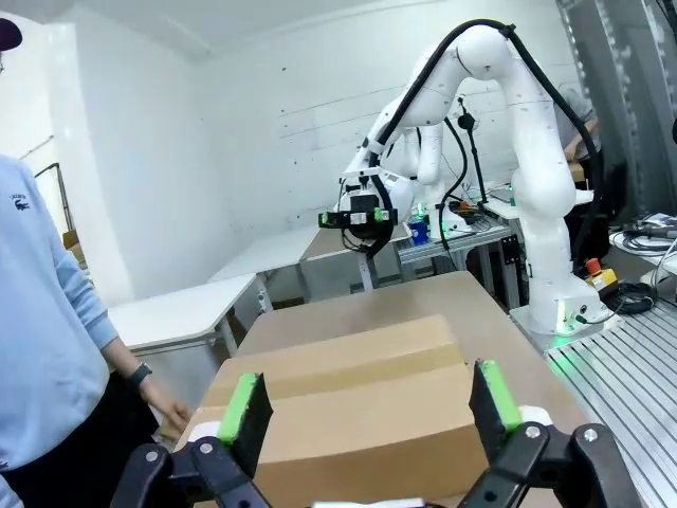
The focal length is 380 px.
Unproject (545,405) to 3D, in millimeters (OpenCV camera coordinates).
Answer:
(271, 191, 427)

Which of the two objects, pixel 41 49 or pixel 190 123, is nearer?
pixel 41 49

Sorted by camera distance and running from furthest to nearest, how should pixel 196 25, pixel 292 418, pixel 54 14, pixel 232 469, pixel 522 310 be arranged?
1. pixel 196 25
2. pixel 54 14
3. pixel 522 310
4. pixel 292 418
5. pixel 232 469

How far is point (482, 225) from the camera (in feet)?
6.147

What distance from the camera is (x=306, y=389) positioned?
1.472ft

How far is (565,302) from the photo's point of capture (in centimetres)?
75.5

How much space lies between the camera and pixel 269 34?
9.812 ft

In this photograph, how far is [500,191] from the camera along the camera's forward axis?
2.338 m

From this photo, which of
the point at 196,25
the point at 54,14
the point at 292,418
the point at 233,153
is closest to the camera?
the point at 292,418

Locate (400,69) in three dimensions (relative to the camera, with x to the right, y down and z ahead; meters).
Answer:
(0.540, -1.656, 3.029)

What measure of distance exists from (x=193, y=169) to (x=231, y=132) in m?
0.597

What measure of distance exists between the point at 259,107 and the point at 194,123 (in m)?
0.595

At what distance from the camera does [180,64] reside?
2857 mm

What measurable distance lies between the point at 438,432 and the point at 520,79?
652mm

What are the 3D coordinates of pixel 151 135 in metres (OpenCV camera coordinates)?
(-1.277, -0.848, 2.324)

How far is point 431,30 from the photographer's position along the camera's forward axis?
2.921 m

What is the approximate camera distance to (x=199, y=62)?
305.3cm

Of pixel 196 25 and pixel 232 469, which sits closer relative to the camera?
pixel 232 469

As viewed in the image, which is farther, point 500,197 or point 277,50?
point 277,50

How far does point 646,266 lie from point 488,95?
102.63 inches

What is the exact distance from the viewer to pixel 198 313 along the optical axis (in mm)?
1251

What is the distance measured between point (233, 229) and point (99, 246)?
1576 millimetres

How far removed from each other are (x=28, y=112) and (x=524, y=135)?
10.753ft
